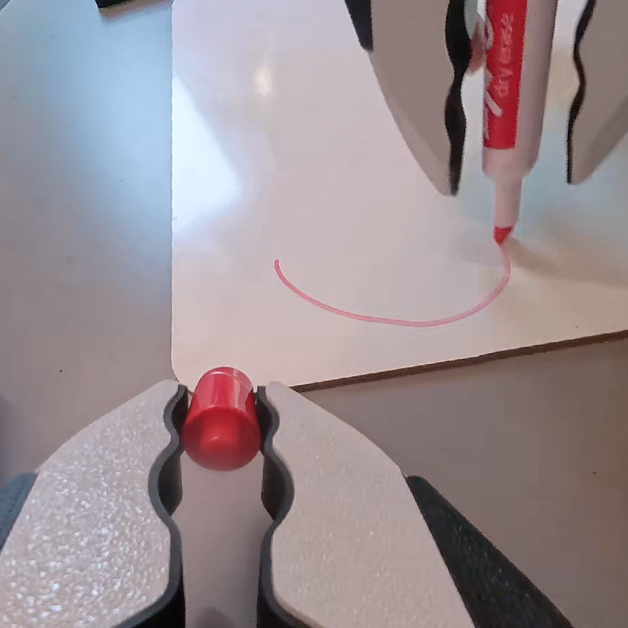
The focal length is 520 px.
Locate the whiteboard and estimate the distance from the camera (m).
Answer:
(308,88), 0.299 m

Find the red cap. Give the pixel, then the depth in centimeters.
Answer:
[218,425], 11.0 centimeters

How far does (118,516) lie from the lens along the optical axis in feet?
0.249

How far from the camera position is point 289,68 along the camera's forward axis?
0.314 meters

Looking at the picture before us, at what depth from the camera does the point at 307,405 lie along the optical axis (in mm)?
116

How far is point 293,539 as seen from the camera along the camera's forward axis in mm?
76

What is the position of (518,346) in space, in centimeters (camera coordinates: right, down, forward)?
(6.6, 1.5, 19.0)

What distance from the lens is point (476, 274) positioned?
211 millimetres

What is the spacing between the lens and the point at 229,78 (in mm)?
317

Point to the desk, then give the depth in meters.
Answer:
(22, 182), 0.286 meters

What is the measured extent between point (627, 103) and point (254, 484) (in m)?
0.151

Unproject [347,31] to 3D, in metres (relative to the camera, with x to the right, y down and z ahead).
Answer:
(0.011, -0.145, 0.327)

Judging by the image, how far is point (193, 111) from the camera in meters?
0.303

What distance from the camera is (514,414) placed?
0.175 m
